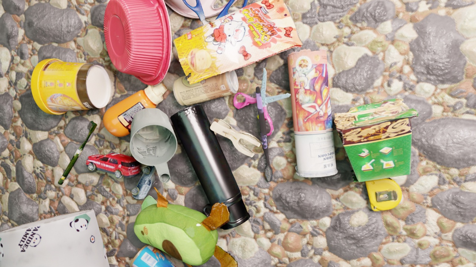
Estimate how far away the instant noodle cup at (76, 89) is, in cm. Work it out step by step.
Edges: (30, 86), (112, 86)
Real span across the view ≈ 17.3 cm
Span in the image = 112 - 30 = 82 px
Focal length ≈ 340 px
Depth = focal length · real span / span in the image = 340 · 17.3 / 82 = 71.7 cm
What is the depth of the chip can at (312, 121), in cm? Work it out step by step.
Edges: (306, 49), (318, 177)
Real span across the view ≈ 22.7 cm
Span in the image = √((318 - 306)² + (177 - 49)²) = 129 px
Depth = focal length · real span / span in the image = 340 · 22.7 / 129 = 59.8 cm
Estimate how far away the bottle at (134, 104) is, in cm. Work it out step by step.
Edges: (162, 83), (111, 134)
Real span across the view ≈ 15.1 cm
Span in the image = √((162 - 111)² + (134 - 83)²) = 72 px
Depth = focal length · real span / span in the image = 340 · 15.1 / 72 = 71.3 cm
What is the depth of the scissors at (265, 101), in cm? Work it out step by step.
Edges: (235, 94), (272, 132)
Real span across the view ≈ 10.0 cm
Span in the image = √((272 - 235)² + (132 - 94)²) = 53 px
Depth = focal length · real span / span in the image = 340 · 10.0 / 53 = 64.2 cm
